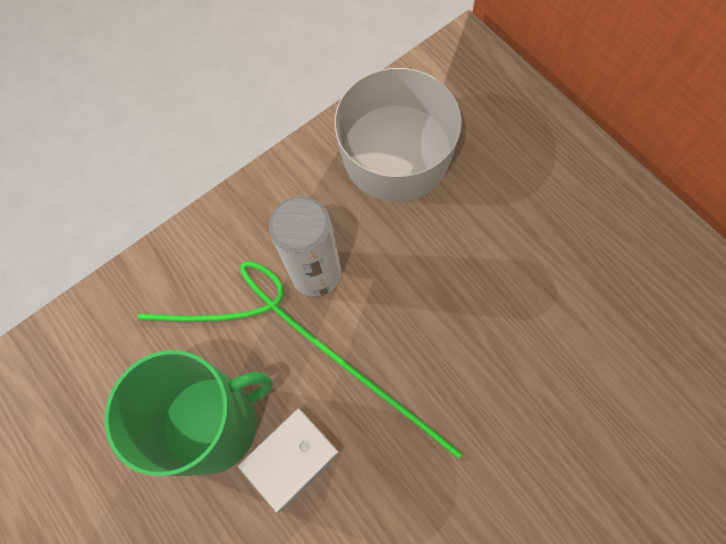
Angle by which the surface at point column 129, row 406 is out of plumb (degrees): 1 deg
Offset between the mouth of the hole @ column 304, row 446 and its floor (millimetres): 4 millimeters
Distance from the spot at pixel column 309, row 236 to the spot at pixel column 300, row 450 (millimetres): 198 millimeters
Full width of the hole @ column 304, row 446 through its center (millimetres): 9 millimeters
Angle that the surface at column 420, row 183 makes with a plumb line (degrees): 4 deg
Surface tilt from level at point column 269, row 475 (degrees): 0 deg
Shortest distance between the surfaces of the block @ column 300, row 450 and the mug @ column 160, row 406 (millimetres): 7 millimeters
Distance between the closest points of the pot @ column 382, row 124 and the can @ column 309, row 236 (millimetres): 76 millimeters
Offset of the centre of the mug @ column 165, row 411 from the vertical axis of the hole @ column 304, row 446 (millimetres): 101 millimeters
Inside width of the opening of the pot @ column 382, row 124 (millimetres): 128 millimeters
